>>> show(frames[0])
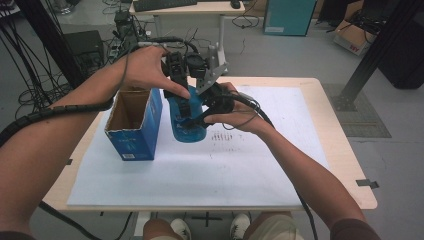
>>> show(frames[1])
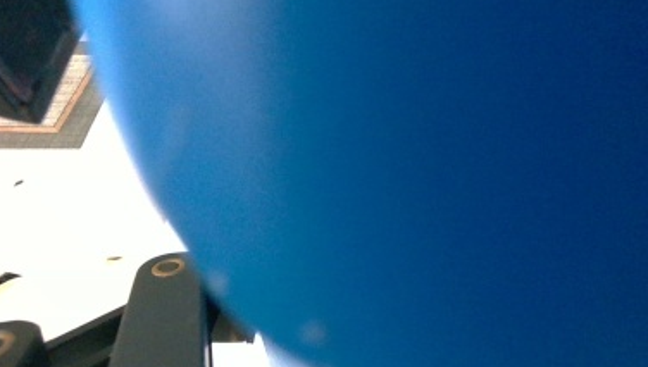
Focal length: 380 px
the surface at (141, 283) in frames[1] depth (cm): 7.8
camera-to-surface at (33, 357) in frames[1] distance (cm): 6.3
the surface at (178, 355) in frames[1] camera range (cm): 6.2
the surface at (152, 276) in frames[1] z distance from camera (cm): 8.0
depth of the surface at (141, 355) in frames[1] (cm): 6.2
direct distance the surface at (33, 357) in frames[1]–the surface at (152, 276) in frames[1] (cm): 2.3
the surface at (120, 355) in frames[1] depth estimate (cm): 6.1
